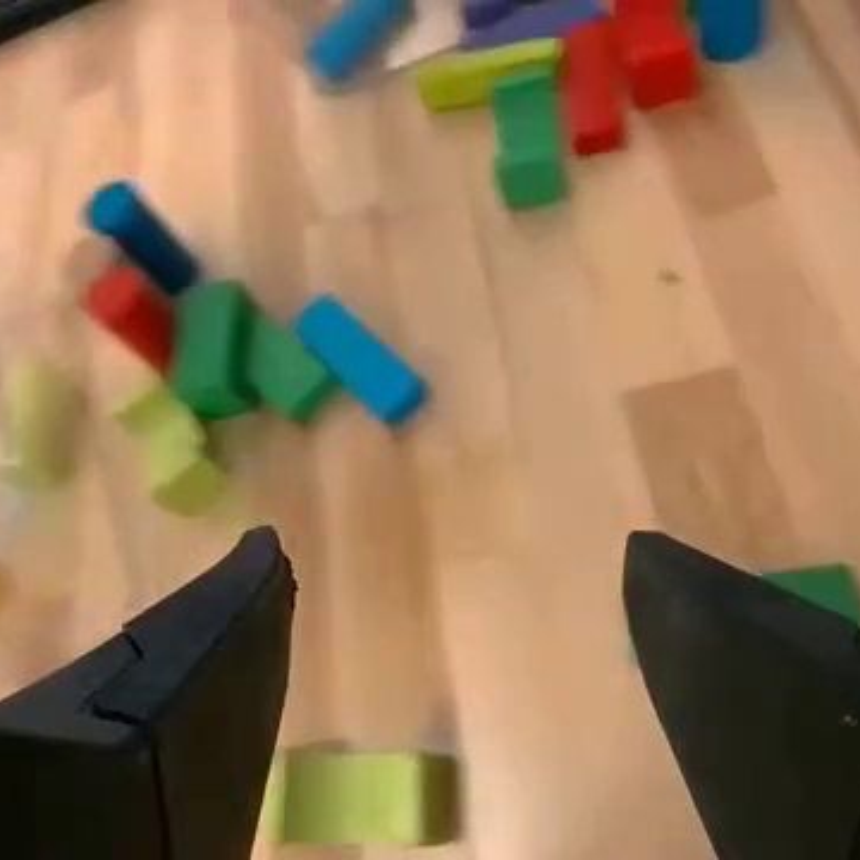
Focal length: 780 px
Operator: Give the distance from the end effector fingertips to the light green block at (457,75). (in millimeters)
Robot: 357 mm.
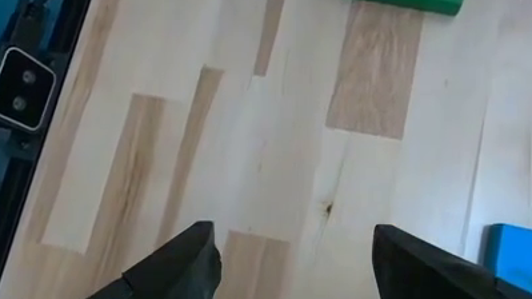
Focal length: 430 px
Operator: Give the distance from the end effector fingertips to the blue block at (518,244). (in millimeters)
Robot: 168 mm.
